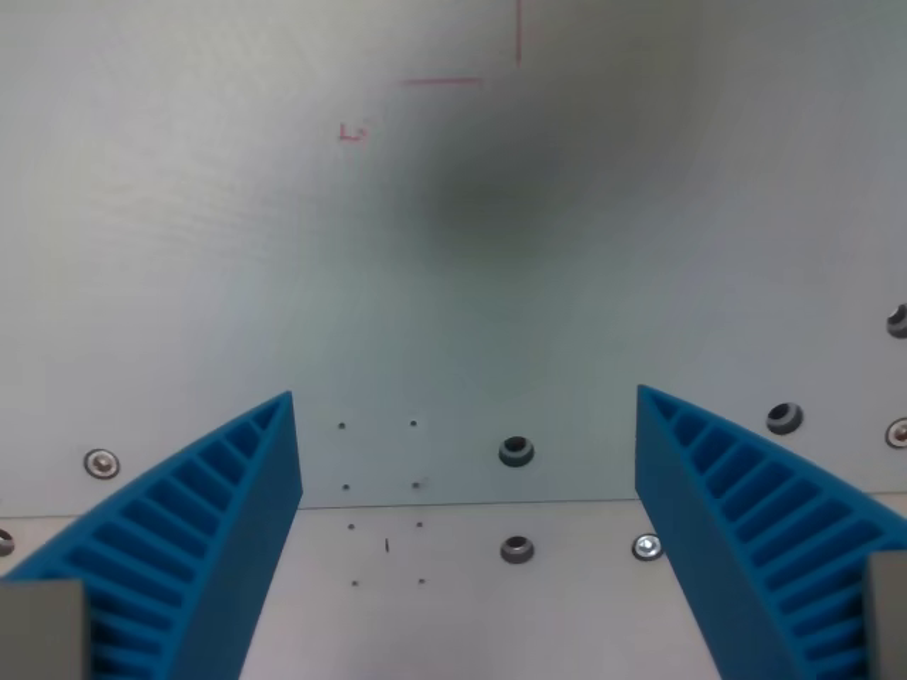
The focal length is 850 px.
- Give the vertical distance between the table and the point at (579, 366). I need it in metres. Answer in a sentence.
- Relative to the table, the height of the point at (579, 366) is 0.000 m.
